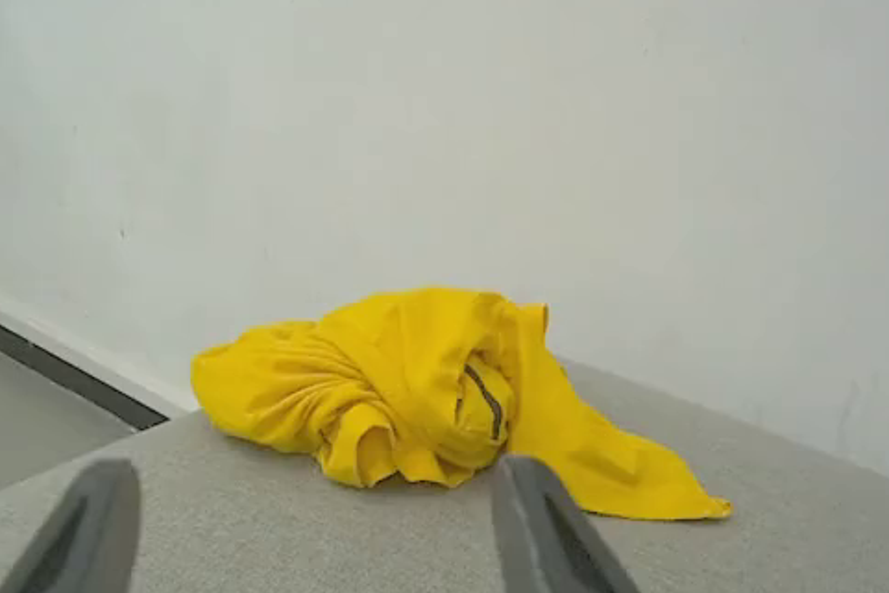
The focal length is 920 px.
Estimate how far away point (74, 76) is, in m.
1.149
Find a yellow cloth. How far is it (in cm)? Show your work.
Pixel: (414, 383)
Edge pixels: (455, 484), (478, 292)
Size in the image = √((478 − 455)² + (484 − 292)²) = 193 px
Real size ≈ 9.3 cm
Depth = focal length × real size / size in the image = 920 × 9.3 / 193 = 44.3 cm
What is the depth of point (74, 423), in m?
1.255
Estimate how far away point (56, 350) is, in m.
1.342
